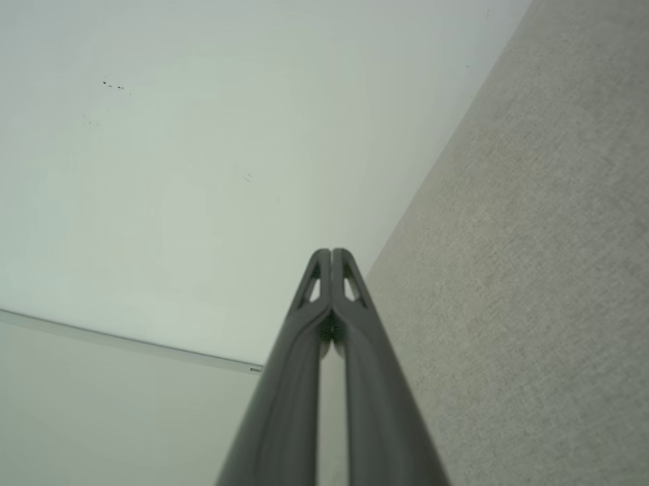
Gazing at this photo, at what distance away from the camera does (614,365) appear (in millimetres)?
149

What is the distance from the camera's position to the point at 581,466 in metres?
0.151

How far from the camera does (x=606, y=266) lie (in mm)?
164

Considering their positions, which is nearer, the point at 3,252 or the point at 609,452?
the point at 609,452

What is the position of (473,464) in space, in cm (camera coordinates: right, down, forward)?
(9.7, 14.5, 21.2)

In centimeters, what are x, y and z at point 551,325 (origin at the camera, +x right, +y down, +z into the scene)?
(12.9, 4.7, 18.4)

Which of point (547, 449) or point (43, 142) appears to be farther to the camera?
point (43, 142)

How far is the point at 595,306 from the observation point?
164 mm

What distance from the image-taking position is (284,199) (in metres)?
0.661

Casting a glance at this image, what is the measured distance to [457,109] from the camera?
0.542 meters

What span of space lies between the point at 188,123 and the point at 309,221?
285 millimetres

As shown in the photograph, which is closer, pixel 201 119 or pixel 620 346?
pixel 620 346

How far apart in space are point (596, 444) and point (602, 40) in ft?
0.780

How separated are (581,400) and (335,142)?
515 millimetres

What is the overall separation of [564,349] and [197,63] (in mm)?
570

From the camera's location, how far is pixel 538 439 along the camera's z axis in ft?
0.575

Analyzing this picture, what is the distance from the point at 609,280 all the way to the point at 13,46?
0.753m

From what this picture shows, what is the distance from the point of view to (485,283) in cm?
24.6

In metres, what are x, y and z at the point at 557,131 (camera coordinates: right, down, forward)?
(0.159, -0.076, 0.219)

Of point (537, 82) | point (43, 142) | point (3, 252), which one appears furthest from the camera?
point (3, 252)

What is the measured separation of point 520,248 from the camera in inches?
8.75

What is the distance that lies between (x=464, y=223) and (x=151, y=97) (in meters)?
0.511

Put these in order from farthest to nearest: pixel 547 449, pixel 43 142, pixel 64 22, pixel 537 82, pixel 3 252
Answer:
pixel 3 252 > pixel 43 142 > pixel 64 22 > pixel 537 82 > pixel 547 449
